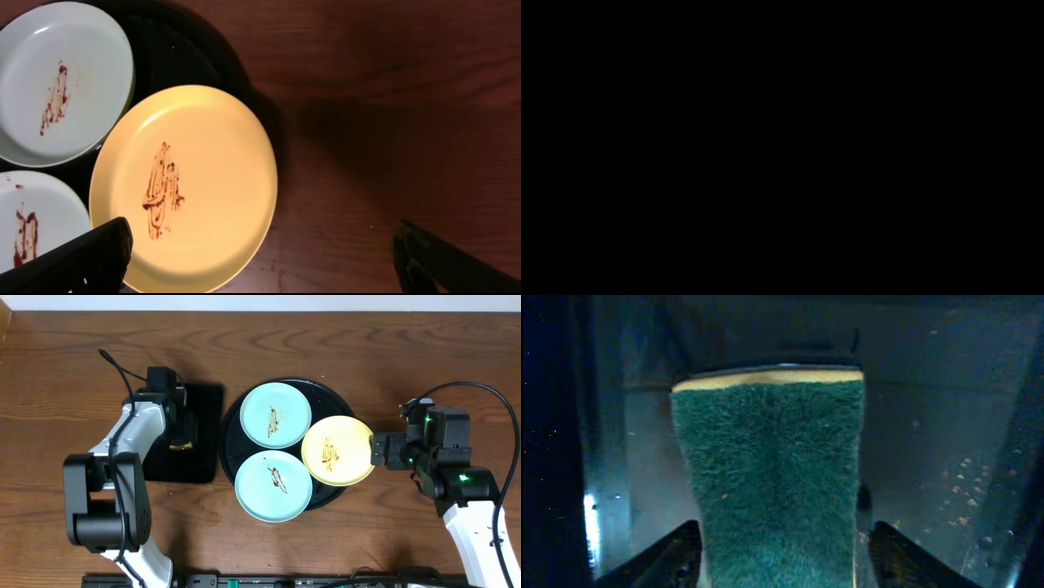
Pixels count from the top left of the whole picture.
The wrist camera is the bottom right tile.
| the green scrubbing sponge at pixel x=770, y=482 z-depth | 8.1 centimetres |
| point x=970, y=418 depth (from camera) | 9.4 centimetres |
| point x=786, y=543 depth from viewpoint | 8.5 centimetres |
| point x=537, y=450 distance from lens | 8.4 centimetres |
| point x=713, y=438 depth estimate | 7.7 centimetres |
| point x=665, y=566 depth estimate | 6.8 centimetres |
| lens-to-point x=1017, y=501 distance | 10.1 centimetres |
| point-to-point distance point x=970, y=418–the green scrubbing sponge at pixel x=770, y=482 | 7.5 centimetres |
